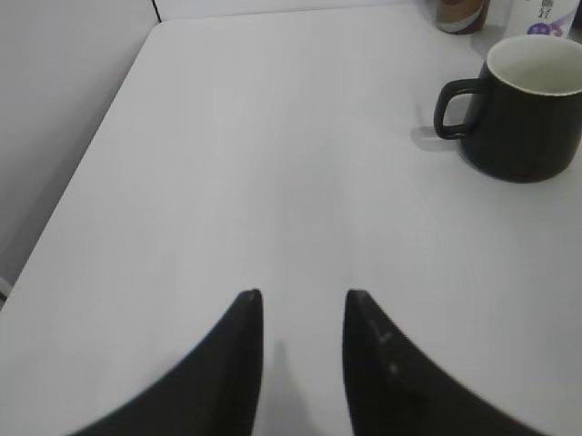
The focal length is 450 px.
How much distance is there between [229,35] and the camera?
1.916 feet

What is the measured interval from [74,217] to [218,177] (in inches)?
5.06

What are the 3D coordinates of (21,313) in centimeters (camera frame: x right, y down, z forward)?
(-19.7, 8.2, 33.1)

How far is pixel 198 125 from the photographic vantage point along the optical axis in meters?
0.46

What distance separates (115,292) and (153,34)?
0.40 m

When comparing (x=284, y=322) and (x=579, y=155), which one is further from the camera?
(x=579, y=155)

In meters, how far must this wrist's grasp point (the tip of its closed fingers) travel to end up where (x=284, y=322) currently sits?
0.19

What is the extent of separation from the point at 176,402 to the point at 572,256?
0.33m

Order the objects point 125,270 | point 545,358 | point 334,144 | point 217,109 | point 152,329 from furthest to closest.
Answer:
1. point 217,109
2. point 334,144
3. point 125,270
4. point 152,329
5. point 545,358

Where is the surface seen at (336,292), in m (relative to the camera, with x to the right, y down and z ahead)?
(0.032, 0.064, 0.316)

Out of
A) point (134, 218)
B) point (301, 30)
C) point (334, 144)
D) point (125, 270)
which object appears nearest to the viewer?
point (125, 270)

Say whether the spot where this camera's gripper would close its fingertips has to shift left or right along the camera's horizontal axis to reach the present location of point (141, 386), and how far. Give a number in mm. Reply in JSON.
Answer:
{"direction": "left", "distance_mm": 98}

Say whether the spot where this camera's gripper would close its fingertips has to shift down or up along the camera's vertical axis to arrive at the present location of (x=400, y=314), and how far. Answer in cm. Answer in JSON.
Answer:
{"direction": "down", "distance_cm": 4.0}

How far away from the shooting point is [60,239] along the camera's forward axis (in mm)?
376

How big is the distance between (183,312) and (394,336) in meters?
0.25

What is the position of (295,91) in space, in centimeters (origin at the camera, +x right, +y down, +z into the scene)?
(0.4, -12.2, 48.9)

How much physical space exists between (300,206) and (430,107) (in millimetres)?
179

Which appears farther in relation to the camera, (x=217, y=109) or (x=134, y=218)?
(x=217, y=109)

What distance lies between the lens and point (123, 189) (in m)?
0.41

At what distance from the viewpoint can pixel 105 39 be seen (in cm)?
53.1

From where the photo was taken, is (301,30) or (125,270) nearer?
(125,270)

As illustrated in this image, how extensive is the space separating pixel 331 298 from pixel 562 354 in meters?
0.14

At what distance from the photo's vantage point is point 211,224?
37.1 centimetres

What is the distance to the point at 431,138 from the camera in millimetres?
417

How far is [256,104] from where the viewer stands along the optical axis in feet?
1.57

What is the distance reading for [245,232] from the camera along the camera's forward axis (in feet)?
1.19

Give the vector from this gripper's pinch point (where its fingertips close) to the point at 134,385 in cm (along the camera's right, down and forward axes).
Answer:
(-10.2, 8.1, 16.7)
